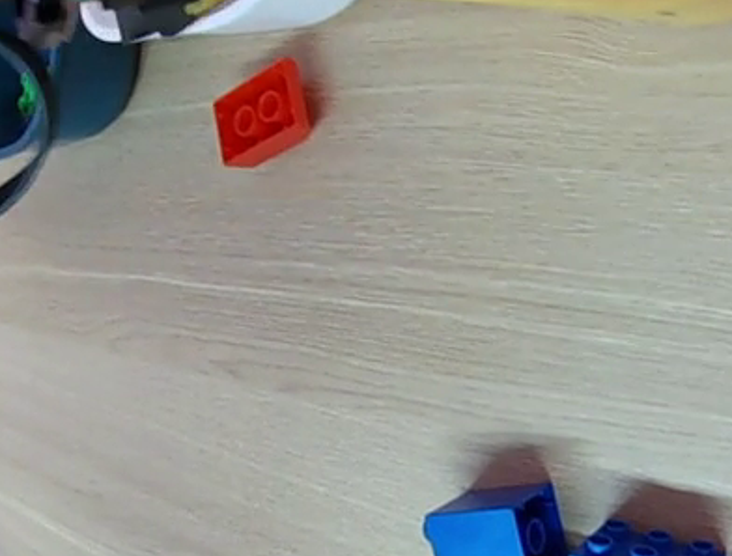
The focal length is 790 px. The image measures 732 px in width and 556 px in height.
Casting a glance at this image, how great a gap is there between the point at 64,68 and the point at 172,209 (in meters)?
0.10

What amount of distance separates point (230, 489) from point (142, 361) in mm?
92

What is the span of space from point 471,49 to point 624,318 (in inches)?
4.59

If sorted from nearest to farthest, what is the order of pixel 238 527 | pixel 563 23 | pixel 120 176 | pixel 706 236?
1. pixel 706 236
2. pixel 563 23
3. pixel 238 527
4. pixel 120 176

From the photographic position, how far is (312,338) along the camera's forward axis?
0.35 meters

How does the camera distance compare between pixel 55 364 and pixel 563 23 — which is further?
pixel 55 364

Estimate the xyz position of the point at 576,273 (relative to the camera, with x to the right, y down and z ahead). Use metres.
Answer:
(0.073, -0.002, 0.268)

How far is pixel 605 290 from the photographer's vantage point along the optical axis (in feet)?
0.86

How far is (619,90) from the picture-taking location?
255 mm

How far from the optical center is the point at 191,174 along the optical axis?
1.294ft

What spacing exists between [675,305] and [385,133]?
135mm

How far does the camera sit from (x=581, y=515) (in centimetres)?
27.0

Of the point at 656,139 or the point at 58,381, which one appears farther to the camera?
the point at 58,381

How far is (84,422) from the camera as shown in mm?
480

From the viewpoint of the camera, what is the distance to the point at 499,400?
0.29 meters

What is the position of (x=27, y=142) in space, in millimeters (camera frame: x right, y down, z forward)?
(-185, -75, 388)

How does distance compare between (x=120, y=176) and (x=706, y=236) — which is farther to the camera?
(x=120, y=176)

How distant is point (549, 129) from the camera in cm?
27.2

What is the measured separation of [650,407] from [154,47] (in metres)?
0.32

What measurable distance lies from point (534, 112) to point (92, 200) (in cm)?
29.2

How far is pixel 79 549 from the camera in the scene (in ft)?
1.67

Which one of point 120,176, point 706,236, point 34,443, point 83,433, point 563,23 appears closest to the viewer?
point 706,236

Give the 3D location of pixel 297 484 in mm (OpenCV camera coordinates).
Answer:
(-33, 95, 359)
